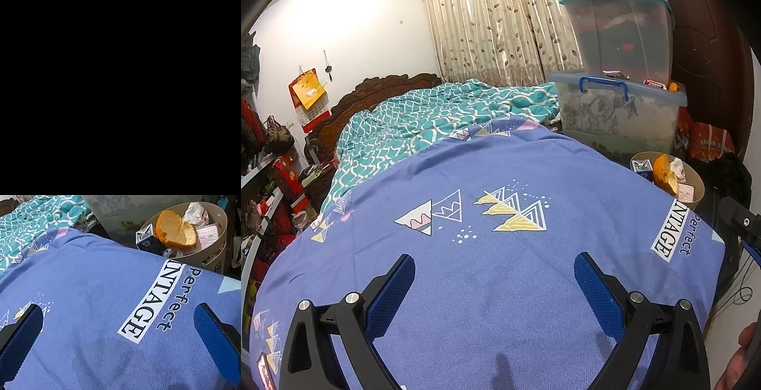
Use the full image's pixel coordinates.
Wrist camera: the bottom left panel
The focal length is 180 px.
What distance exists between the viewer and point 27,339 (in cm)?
9.1

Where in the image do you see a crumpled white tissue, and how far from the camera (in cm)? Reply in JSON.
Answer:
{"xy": [196, 214], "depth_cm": 37.2}

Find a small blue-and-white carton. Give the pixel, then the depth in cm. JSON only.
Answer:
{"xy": [150, 241], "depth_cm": 37.4}

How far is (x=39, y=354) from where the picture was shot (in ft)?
0.91

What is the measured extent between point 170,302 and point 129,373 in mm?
106

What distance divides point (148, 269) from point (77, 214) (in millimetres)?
553

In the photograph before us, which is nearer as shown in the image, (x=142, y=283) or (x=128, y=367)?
(x=128, y=367)

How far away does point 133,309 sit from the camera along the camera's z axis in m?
0.26

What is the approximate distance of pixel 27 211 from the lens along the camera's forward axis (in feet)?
4.94

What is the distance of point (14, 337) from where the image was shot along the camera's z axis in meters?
0.08

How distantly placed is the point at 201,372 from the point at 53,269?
429mm

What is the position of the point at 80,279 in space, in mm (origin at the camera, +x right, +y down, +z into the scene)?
(-82, -25, 371)

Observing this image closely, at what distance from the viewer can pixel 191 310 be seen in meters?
0.21

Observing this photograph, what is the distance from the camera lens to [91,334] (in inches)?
10.29

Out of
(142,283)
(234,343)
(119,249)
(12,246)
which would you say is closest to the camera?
(234,343)

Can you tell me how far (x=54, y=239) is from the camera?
0.60 meters

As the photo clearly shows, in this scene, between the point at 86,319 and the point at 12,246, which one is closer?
the point at 86,319

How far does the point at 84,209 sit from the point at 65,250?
31.7cm

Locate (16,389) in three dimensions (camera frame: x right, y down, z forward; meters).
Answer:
(-0.166, 0.170, 0.240)
